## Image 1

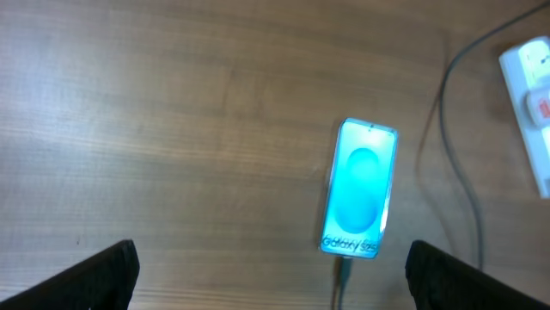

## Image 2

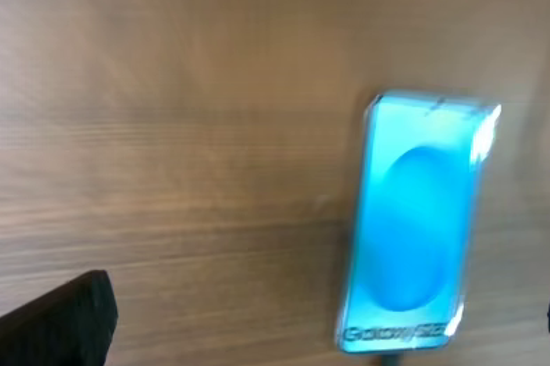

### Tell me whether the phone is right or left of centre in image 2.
right

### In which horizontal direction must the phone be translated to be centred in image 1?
left

